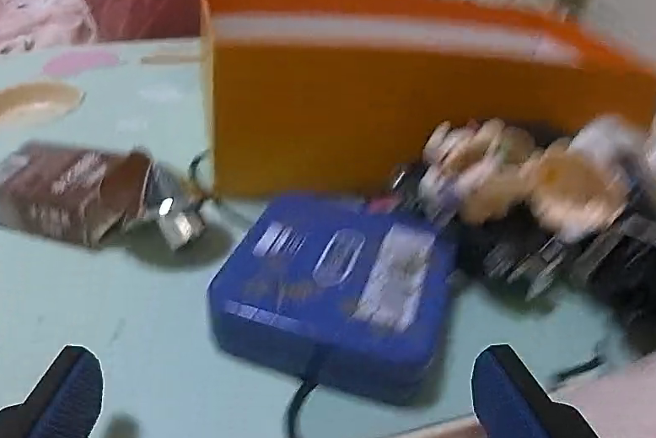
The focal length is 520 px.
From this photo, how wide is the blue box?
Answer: Around 6.7 centimetres.
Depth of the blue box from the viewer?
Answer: Around 14.5 centimetres.
